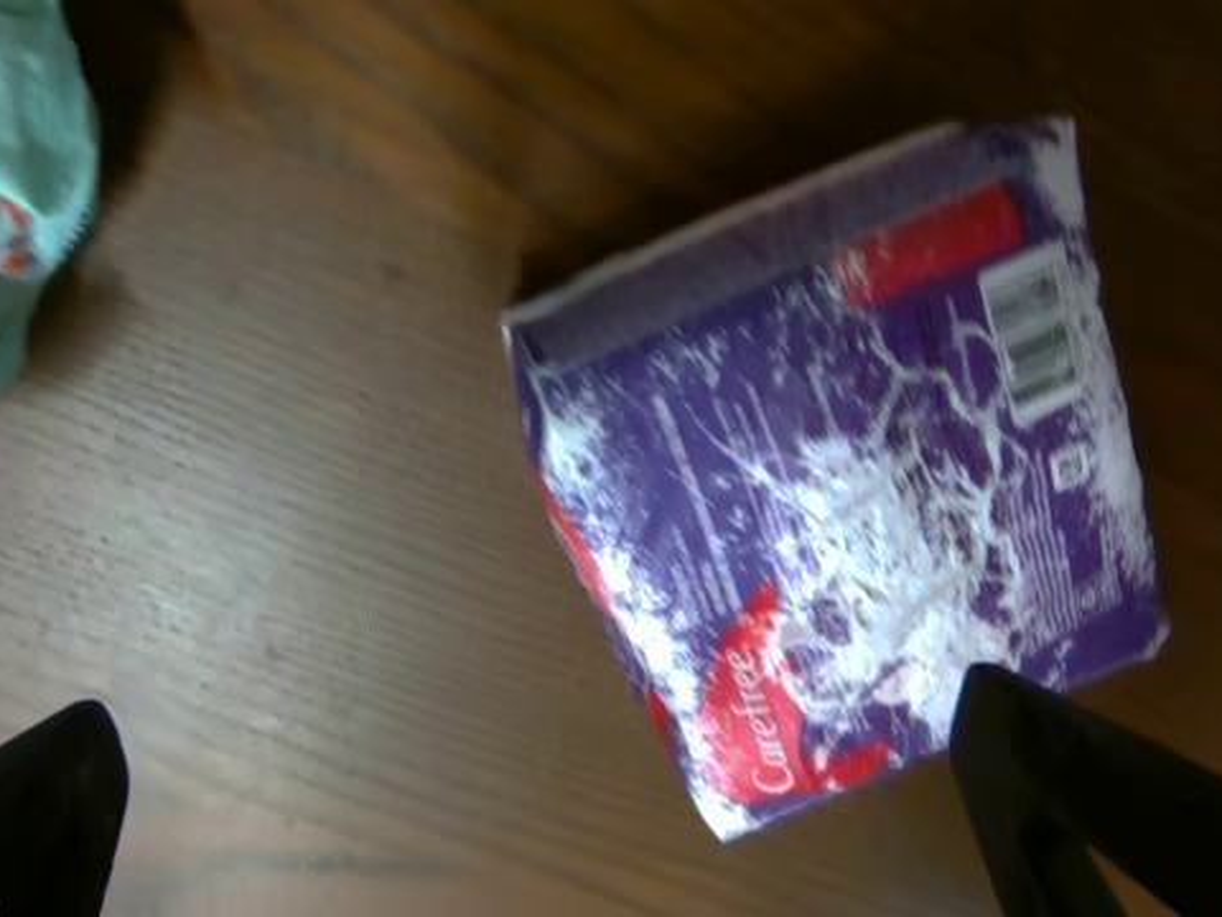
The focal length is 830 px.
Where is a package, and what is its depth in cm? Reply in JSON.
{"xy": [823, 406], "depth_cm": 16.0}
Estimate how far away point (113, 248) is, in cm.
19.2
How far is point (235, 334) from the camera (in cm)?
20.1
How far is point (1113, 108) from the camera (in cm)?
20.5
